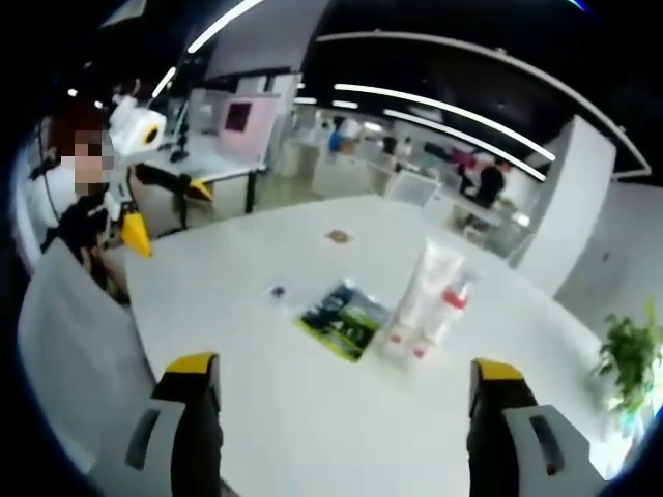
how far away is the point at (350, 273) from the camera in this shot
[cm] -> About 49.8 cm.
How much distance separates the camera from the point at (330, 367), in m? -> Close to 0.290 m.
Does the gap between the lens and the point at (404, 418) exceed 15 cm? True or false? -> true
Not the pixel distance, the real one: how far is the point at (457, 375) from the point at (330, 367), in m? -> approx 0.227 m
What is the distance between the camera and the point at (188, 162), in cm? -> It's 54.7 cm away.
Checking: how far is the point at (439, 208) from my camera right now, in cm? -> The depth is 217.5 cm.
